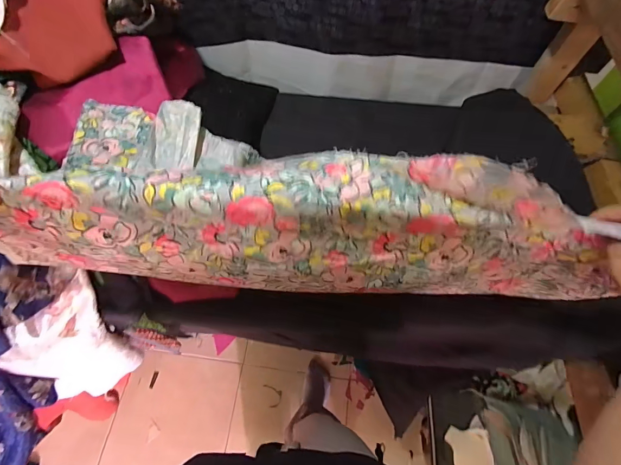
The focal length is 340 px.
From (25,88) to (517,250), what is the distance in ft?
2.288

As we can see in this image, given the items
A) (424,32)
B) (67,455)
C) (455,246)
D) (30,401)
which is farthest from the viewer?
(67,455)

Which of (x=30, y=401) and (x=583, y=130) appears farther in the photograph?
(x=583, y=130)

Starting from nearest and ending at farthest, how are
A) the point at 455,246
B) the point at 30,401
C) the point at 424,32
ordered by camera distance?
1. the point at 455,246
2. the point at 30,401
3. the point at 424,32

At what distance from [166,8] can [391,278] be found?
2.083ft

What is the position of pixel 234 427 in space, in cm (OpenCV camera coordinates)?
(-26.8, 68.4, 120.6)

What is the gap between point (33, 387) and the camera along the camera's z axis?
549 mm

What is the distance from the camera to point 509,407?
0.656 m

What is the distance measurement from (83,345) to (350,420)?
3.399 feet

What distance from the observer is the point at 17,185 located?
285 millimetres

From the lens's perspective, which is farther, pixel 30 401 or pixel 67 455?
pixel 67 455

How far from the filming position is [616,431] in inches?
12.57

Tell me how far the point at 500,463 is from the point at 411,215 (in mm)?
601

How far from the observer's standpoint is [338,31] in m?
0.753

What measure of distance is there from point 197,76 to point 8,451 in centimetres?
76.6

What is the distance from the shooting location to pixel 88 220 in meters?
0.326

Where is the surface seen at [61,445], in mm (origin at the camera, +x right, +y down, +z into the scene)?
(-843, 718, 1149)

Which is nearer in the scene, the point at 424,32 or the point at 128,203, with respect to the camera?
the point at 128,203

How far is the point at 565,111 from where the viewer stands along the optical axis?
72.6 cm

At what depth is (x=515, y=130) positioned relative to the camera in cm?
63.2

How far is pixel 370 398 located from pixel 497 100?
1.076 meters

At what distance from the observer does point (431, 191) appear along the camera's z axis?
12.89 inches

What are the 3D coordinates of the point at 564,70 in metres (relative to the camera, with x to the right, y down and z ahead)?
(0.540, -0.346, 0.719)
